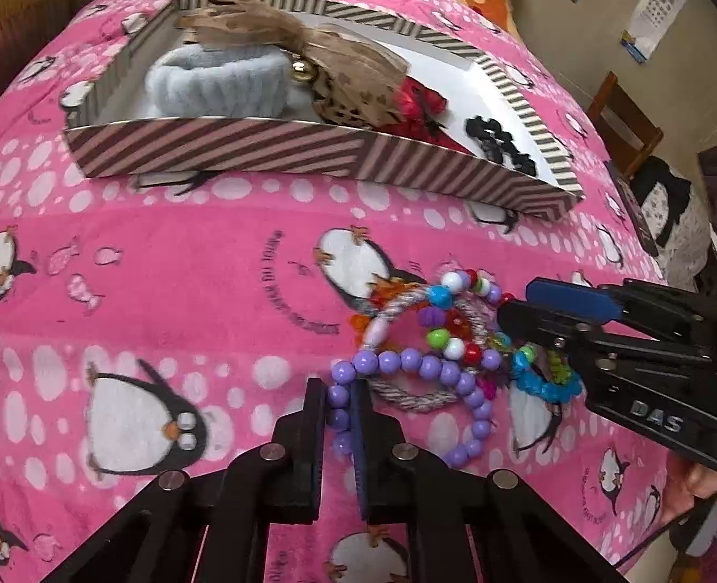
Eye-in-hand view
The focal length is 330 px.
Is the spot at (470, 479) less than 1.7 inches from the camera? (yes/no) no
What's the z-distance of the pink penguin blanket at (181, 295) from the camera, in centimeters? 12.0 centimeters
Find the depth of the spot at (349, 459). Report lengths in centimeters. 11.6 centimeters
